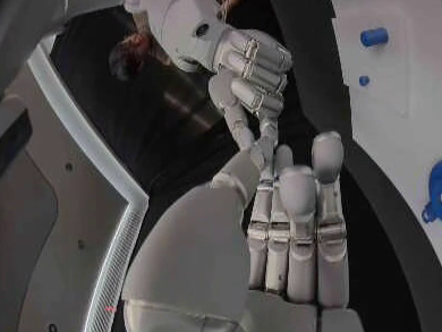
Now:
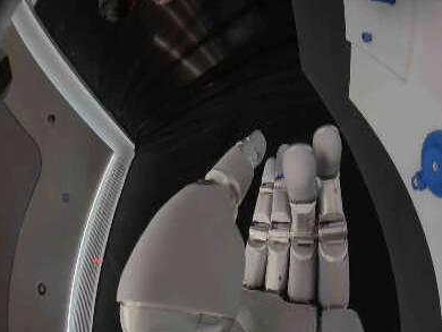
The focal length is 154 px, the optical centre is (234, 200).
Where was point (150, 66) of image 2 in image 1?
[161, 122]
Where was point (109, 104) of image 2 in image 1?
[124, 157]
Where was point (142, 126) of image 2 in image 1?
[155, 178]
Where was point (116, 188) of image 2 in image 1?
[131, 238]
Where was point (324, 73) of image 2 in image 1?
[327, 115]
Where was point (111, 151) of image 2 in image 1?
[126, 202]
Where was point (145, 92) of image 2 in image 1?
[158, 146]
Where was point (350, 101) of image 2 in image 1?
[354, 141]
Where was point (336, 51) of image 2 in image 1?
[335, 94]
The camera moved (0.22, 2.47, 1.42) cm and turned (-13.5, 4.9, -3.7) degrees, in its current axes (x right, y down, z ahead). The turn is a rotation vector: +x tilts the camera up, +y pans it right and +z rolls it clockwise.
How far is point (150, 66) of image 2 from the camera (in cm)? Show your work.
In image 1: (161, 122)
Lens distortion: too large to triangulate
Estimated depth ≈ 94.5 cm
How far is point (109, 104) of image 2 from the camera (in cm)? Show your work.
In image 1: (124, 157)
Lens distortion: too large to triangulate
Estimated depth ≈ 118.6 cm
